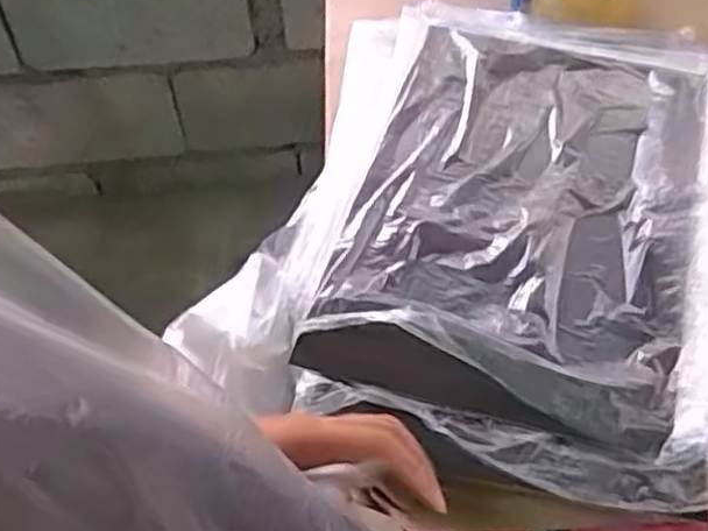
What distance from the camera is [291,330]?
57.5 centimetres

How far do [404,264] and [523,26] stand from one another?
0.311 m

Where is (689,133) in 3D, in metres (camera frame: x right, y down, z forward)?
(0.270, -0.106, 0.649)

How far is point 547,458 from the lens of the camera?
0.512 metres

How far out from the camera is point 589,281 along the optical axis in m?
0.582

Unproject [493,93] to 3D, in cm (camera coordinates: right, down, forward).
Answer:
(12.0, -14.7, 69.8)

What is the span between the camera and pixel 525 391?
53.2 centimetres

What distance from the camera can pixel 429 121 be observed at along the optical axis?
689 millimetres

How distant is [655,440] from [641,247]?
5.86 inches

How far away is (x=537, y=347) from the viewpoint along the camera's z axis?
54.8 centimetres

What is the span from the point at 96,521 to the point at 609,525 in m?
0.373

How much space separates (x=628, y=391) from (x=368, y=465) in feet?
0.682

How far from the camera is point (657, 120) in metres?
0.669

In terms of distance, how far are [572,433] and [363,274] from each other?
0.595 ft

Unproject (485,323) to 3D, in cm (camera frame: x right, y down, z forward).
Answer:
(9.1, 4.0, 56.4)

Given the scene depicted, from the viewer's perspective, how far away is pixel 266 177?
5.573ft

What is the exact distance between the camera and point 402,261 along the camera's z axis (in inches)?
23.58
